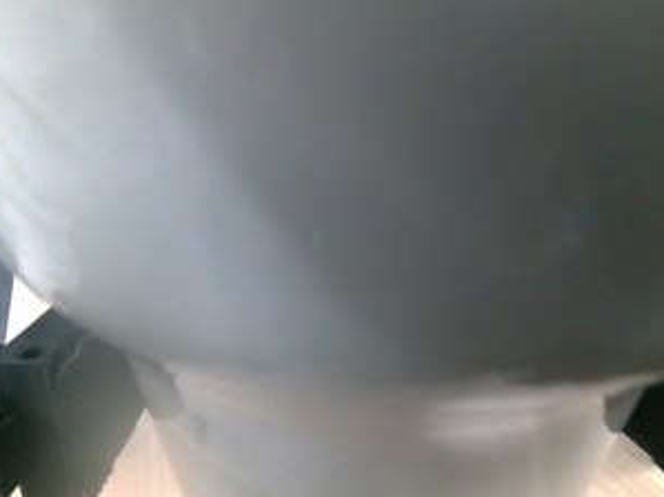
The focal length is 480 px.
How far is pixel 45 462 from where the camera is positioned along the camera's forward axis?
0.067 metres

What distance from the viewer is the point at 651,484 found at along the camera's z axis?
0.172m

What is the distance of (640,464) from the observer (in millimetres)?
178

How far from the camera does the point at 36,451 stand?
0.067 m

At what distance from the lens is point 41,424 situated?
0.065 m
